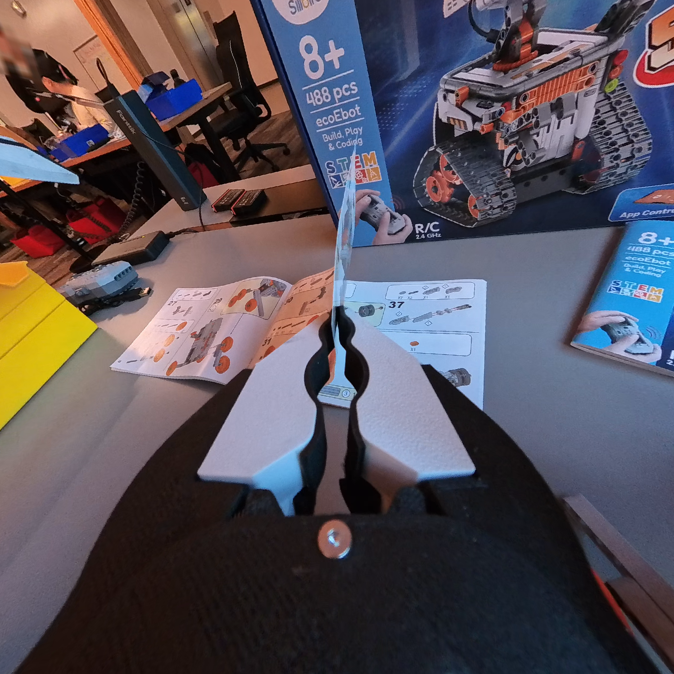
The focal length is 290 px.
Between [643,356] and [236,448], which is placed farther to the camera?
[643,356]

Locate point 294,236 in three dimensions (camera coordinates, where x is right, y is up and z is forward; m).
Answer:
(-0.054, 0.129, 0.375)

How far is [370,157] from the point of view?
0.770 ft

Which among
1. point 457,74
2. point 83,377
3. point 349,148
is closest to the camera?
point 457,74

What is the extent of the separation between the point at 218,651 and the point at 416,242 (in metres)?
0.30

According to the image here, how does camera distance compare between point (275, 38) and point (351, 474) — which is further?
point (275, 38)

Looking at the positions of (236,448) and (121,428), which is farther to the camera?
(121,428)

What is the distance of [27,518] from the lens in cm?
23.2

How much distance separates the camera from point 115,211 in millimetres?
3127

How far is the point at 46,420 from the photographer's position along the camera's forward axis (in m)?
0.30

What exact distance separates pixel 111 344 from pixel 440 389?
1.345 feet

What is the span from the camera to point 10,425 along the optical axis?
320 millimetres

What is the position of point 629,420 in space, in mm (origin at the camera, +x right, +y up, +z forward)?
(148, -43, 145)

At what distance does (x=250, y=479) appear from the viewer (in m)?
0.06

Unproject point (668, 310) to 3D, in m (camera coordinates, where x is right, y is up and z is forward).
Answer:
(0.193, 0.015, 0.166)

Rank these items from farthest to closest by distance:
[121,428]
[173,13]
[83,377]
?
[173,13], [83,377], [121,428]

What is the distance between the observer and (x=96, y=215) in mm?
2986

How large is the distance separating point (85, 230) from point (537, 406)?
401.1cm

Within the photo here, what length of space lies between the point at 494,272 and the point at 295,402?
216 mm

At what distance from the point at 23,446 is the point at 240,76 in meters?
3.08

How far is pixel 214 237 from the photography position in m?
0.46

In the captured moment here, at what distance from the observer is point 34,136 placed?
3168 mm
